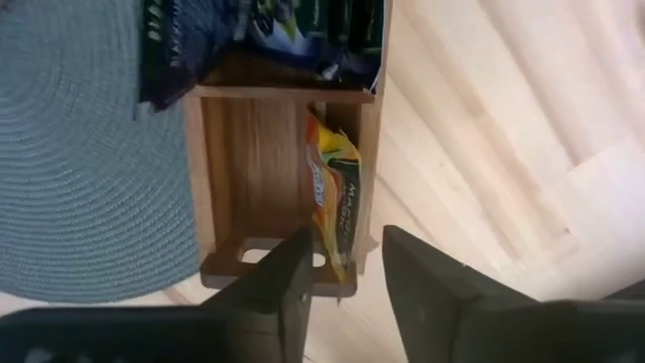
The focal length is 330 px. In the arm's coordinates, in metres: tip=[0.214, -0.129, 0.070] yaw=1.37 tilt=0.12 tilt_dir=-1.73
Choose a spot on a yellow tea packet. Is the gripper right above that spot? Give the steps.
Yellow tea packet: pixel (333, 192)
Going straight down, the gripper lands at: (352, 210)
Error right in the picture ≈ -0.007 m
Error up in the picture ≈ 0.007 m
Picture right, in the arm's axes = (cos(yaw), sin(yaw)) = (cos(1.37), sin(1.37)) = (0.199, 0.980)
Picture up, in the arm's axes = (-sin(yaw), cos(yaw)) = (-0.980, 0.199)
Move = error right × picture right + error up × picture up = -0.007 × (0.199, 0.980) + 0.007 × (-0.980, 0.199) = (-0.008, -0.005) m
New position = tip + move = (0.214, -0.129) + (-0.008, -0.005) = (0.206, -0.134) m
Length of the move = √((-0.008)² + (-0.005)²) = 0.009 m
Lined up (within 0.02 m)? 0.009 < 0.02, so yes
